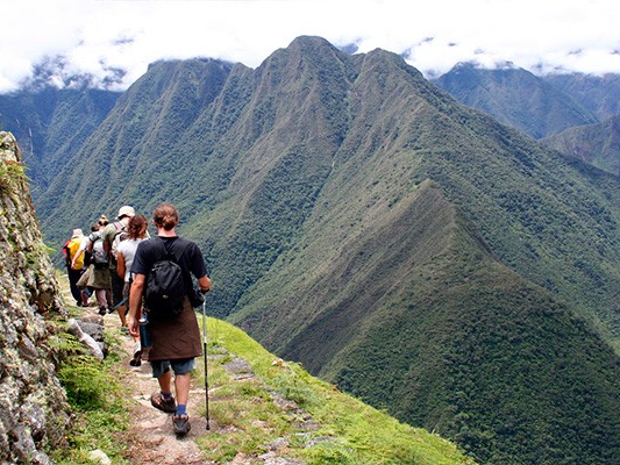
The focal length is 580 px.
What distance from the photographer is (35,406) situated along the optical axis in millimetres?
6838

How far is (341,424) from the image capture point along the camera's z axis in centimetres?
1014

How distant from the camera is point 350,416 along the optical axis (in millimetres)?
11039

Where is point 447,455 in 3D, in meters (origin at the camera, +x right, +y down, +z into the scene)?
(2.63, 4.31, 11.46)

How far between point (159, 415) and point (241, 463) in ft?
7.10

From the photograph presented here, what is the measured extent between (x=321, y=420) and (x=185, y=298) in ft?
11.9

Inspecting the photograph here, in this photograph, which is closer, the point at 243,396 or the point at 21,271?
the point at 21,271

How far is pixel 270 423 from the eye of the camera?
9.73 m

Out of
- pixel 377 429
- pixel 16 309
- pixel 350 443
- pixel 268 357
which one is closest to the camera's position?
pixel 16 309

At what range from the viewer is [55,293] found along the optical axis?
33.8ft

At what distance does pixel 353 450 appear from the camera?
28.6 ft

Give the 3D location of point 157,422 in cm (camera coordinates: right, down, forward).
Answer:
(-246, 307, 918)

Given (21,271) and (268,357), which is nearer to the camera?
(21,271)

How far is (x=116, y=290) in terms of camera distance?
1488 centimetres

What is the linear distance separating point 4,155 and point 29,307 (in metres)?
2.95

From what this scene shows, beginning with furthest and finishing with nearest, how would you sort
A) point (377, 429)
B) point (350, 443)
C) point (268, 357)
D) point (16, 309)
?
point (268, 357), point (377, 429), point (350, 443), point (16, 309)

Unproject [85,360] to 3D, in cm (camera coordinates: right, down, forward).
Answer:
(-386, 221, 969)

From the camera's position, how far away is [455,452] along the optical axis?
1207 centimetres

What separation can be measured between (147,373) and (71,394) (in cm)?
311

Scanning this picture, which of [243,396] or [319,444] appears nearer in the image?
[319,444]

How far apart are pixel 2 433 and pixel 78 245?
10964 millimetres

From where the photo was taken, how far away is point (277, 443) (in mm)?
8831

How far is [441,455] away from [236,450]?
4.13 metres
